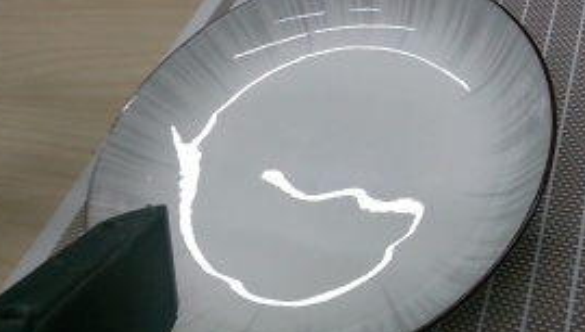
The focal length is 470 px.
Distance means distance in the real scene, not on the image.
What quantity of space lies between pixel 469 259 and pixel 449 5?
0.113m

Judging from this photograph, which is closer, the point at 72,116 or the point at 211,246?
the point at 211,246

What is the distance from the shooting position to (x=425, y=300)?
0.454ft

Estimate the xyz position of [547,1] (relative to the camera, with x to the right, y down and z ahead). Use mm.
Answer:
(121, -78, 212)

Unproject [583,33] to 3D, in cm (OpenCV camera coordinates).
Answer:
(12.8, -5.9, 19.4)

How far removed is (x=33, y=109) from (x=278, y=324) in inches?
9.45

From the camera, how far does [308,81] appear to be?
0.236 m

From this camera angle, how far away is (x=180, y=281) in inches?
7.60

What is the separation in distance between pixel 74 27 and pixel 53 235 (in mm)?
182

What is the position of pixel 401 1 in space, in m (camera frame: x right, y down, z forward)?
(0.051, -0.075, 0.214)

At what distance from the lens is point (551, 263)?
147 millimetres

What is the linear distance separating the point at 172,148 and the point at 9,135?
145mm

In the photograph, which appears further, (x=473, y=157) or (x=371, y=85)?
(x=371, y=85)

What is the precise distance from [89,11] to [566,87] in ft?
1.079

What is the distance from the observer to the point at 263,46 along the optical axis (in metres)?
0.244

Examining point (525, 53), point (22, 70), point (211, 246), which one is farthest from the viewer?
point (22, 70)

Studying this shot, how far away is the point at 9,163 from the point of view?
0.297 m

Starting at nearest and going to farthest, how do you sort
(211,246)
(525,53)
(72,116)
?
(525,53), (211,246), (72,116)

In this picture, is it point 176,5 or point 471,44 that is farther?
point 176,5

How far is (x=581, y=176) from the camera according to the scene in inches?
6.27

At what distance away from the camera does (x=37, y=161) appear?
0.288 metres

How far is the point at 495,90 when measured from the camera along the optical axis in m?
0.175

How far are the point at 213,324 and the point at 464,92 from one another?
132 mm
